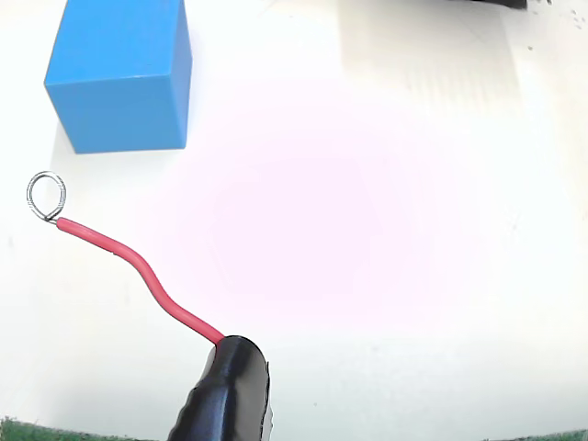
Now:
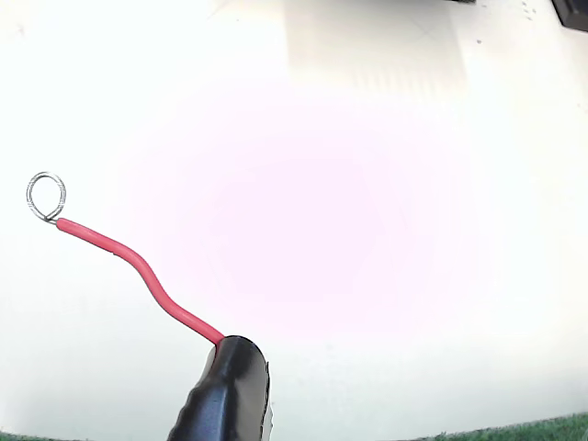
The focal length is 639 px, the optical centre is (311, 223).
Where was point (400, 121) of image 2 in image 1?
[451, 125]
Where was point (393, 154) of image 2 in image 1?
[444, 158]
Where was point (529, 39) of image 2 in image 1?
[579, 48]
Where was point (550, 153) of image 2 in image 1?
out of view
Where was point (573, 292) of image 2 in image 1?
out of view
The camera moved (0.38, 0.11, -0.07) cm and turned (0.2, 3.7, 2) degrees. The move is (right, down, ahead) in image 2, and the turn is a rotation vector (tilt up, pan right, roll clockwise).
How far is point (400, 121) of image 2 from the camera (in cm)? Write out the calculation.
Same point in image 1: (451, 125)
Lens distortion: too large to triangulate
Estimated depth ≈ 28.0 cm
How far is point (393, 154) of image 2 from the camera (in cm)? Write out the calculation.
Same point in image 1: (444, 158)
Lens distortion: small
With the camera's turn undone = (444, 158) rotated by (-0.2, -3.7, -2) degrees = (399, 157)
Disparity in x = 399 − 393 = 6 px, too small to triangulate
Estimated depth ≈ 27.1 cm
